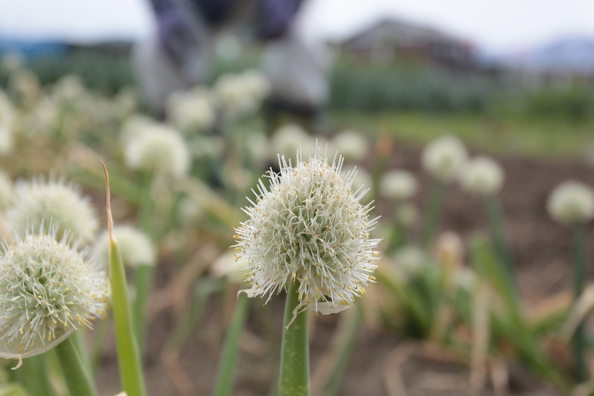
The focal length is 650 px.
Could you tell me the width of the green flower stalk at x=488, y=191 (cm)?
I'd say 1.7 centimetres.
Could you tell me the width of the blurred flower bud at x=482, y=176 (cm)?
I'd say 4.5 centimetres.
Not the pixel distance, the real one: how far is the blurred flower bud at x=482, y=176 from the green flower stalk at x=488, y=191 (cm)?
Around 1.8 centimetres.
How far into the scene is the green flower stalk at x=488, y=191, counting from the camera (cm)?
Estimated at 66.5 centimetres.
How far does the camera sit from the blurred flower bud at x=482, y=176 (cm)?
I'd say 65.9 centimetres.
